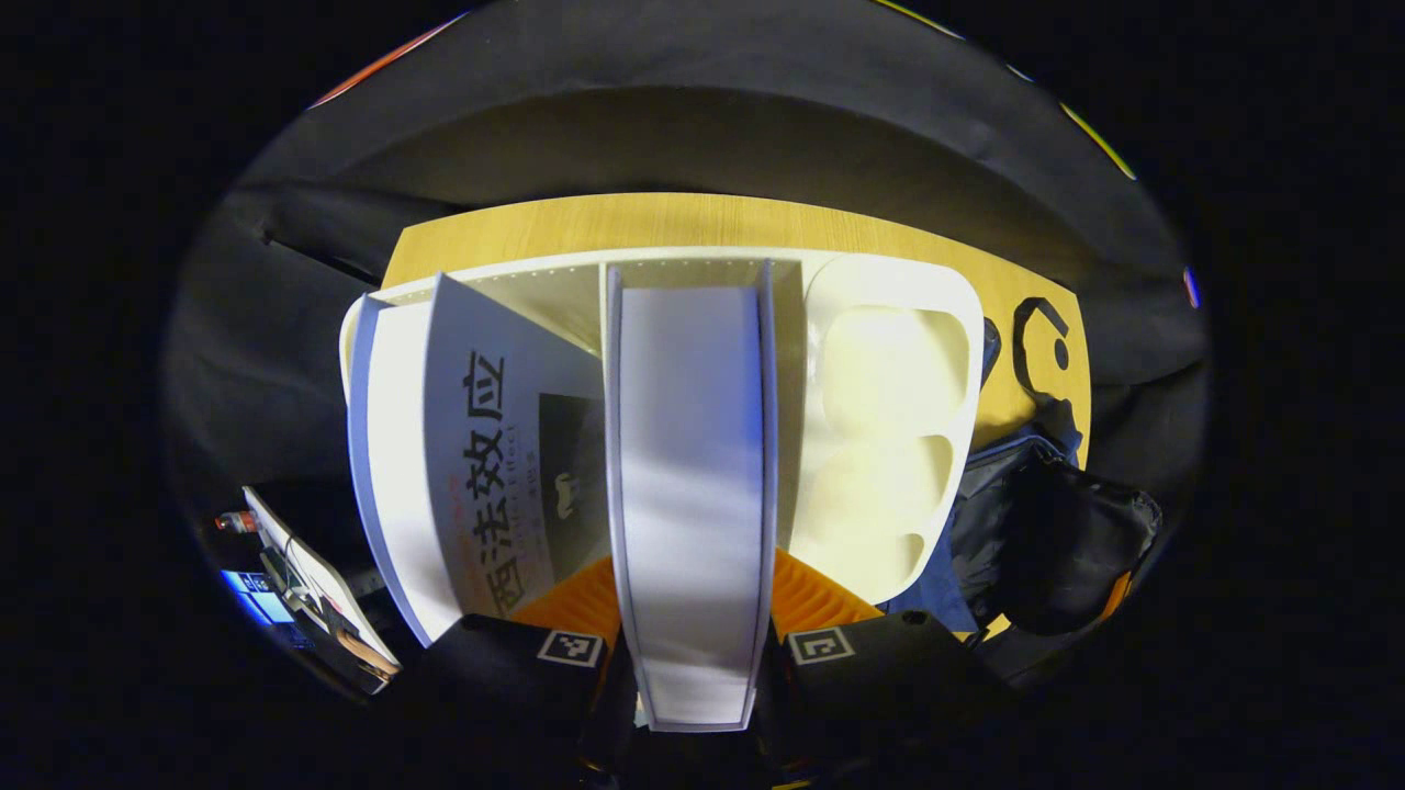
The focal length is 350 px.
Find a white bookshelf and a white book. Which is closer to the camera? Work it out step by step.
White bookshelf: at (889, 439), depth ≈ 13.2 cm
White book: at (693, 439), depth ≈ 8.7 cm
Depths: 8.7 < 13.2
Closer to the camera: white book
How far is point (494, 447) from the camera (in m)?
0.09
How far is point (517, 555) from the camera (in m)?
0.10
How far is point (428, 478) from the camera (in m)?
0.06
